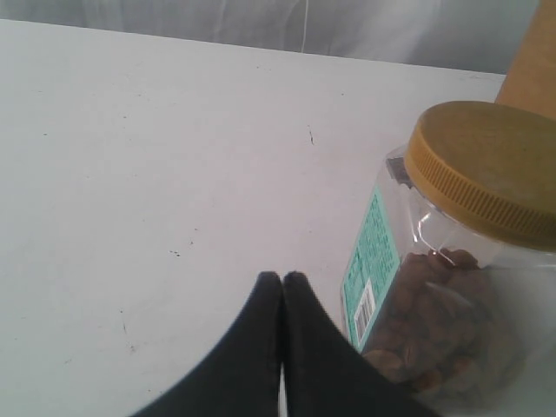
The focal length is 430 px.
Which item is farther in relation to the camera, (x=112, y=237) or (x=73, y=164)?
(x=73, y=164)

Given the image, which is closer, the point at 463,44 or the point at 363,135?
the point at 363,135

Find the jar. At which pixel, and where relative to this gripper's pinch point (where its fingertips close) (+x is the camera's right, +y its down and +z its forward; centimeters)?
(452, 252), offset (7.1, -0.6, 6.0)

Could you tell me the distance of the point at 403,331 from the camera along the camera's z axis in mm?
216

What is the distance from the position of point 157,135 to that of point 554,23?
374 millimetres

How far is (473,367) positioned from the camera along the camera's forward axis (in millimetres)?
218

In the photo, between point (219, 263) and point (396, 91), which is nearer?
point (219, 263)

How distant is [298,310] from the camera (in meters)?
0.09

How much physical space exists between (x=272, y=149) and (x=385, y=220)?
0.25 meters

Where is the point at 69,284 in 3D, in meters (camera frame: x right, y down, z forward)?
(-0.141, 0.064, 0.292)

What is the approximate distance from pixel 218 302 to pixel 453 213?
17.7cm

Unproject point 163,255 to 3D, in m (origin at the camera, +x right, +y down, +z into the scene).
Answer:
(-0.085, 0.050, 0.321)

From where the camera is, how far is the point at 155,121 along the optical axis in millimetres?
470

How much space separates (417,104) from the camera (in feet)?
1.96

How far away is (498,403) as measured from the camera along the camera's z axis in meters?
0.24

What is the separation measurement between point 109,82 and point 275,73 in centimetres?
22.5

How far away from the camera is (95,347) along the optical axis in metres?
0.26

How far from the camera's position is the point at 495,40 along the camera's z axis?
73.8cm
